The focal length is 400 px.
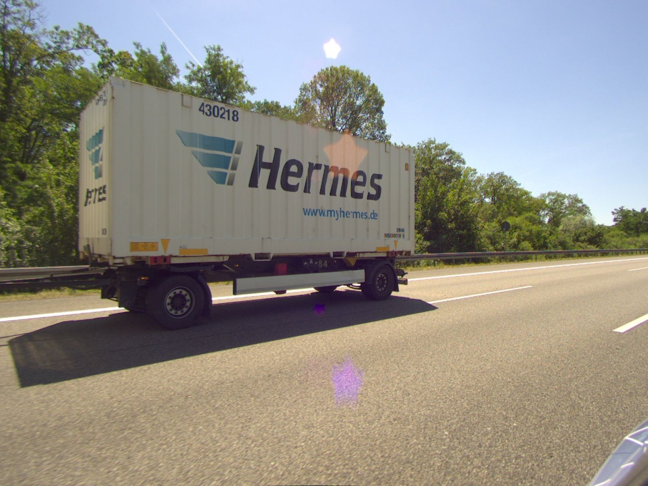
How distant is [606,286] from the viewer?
13.0m

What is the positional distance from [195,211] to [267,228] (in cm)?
148

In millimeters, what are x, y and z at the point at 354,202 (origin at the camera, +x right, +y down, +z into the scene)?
(701, -897, 9299)

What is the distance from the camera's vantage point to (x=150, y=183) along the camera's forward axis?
632 centimetres

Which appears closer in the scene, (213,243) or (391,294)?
(213,243)

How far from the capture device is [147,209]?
21.2 feet

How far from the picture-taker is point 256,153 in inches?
298

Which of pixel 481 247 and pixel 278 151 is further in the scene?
pixel 481 247

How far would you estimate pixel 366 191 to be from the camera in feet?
31.0

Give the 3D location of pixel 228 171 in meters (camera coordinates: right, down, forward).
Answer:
(-1.72, -1.23, 7.15)

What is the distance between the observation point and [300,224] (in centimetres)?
826

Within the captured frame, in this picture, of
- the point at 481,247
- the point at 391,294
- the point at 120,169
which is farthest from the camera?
the point at 481,247

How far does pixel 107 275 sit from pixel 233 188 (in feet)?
9.31

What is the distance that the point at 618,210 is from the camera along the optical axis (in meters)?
74.7

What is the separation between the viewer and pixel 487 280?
14492 millimetres

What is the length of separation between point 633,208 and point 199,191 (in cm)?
8674

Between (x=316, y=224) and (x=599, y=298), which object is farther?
(x=599, y=298)

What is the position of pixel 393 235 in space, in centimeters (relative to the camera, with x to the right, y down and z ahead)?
(176, -20, 1020)

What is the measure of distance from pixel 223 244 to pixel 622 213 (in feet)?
290

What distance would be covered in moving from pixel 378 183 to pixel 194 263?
4950mm

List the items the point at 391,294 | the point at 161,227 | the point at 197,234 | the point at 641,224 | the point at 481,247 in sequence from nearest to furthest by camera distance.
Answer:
the point at 161,227
the point at 197,234
the point at 391,294
the point at 481,247
the point at 641,224

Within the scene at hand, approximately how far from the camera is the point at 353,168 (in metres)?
9.24

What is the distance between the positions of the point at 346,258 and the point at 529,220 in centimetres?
3779
